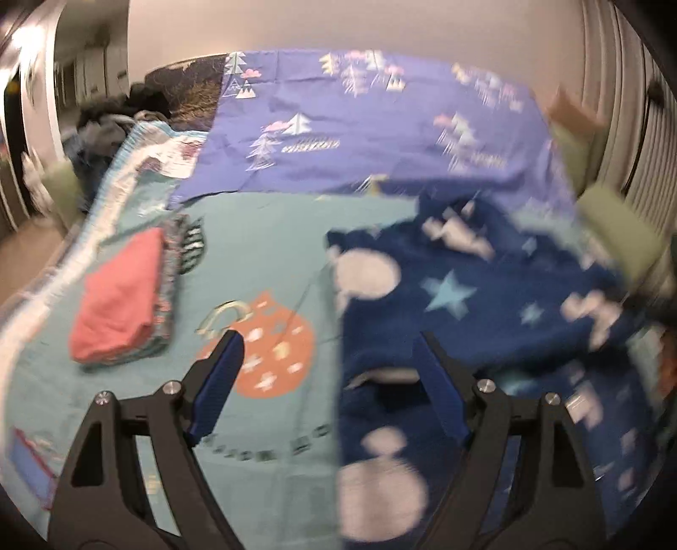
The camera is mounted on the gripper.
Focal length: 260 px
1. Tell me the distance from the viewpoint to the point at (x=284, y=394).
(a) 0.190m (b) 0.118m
a
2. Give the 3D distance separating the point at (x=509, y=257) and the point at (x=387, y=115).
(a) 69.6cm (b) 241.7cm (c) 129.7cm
a
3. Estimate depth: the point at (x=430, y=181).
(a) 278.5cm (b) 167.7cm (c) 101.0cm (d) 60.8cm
d
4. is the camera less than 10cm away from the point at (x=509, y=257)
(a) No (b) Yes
a
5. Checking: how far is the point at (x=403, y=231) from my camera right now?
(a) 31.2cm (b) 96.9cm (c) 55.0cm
a
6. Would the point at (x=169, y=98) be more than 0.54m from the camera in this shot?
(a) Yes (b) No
a
